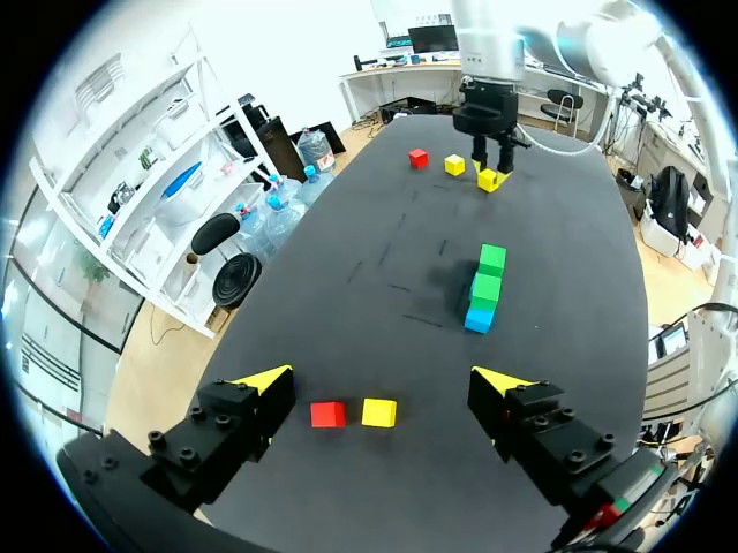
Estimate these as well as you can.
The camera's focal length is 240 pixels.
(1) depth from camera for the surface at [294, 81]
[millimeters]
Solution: 1648
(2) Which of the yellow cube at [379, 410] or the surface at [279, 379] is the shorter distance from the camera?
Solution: surface at [279, 379]
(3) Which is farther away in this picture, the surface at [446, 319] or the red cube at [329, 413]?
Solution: surface at [446, 319]
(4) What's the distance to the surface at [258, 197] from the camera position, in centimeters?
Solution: 138.8
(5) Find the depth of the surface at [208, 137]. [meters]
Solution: 1.221
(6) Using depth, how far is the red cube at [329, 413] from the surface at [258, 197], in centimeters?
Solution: 153.5
